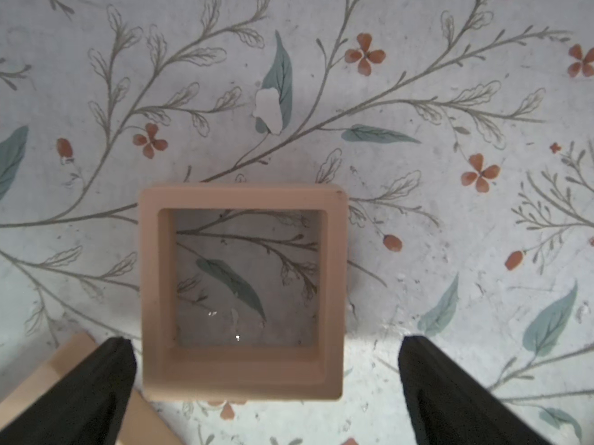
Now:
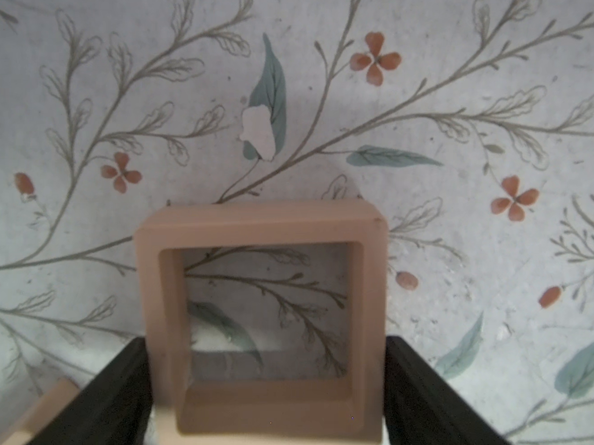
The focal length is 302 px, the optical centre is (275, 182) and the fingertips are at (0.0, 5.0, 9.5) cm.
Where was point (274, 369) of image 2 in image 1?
[275, 323]
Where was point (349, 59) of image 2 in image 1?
[344, 53]
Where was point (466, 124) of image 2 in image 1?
[439, 109]
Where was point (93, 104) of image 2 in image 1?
[131, 82]
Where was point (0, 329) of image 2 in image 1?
[27, 282]
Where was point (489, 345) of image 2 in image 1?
[465, 304]
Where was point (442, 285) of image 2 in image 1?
[423, 248]
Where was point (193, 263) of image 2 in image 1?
[208, 223]
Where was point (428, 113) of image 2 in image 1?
[407, 100]
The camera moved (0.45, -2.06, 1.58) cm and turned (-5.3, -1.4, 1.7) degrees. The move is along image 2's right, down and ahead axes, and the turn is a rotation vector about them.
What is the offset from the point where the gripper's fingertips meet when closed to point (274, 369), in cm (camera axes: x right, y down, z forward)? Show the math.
Match in image 1: (275, 323)
Lens distortion: small
With the camera's turn undone = (275, 323) rotated by (5.3, 1.4, -1.7) degrees = (286, 290)
Parallax in y = 290 - 369 = -79 px
Pixels from centre = 290 - 182 = 108 px
Depth = (focal length * move down - pixels from centre * move ahead) / parallax = (302 * (-2.06) - 108 * 1.58) / (-79) = (-622.12 - 170.64) / (-79) = -792.76 / (-79) = 10.0 cm
Right of the camera: about 0.0 cm
Down from the camera: about 5.8 cm
Offset = (right, down, depth) - fingertips = (0.0, 5.8, 10.0) - (0.0, 5.0, 9.5) = (0.0, 0.8, 0.5) cm
Between the fingers? yes
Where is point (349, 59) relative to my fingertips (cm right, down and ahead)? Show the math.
Match in image 1: (344, 53)
Lens distortion: small, but non-square pixels can throw off triangulation
Depth by eye: about 8.8 cm
Right of the camera: about 2.2 cm
Down from the camera: about -3.4 cm
Offset = (right, down, depth) - fingertips = (2.2, -3.4, 8.8) - (0.0, 5.0, 9.5) = (2.2, -8.4, -0.7) cm
Between the fingers? no
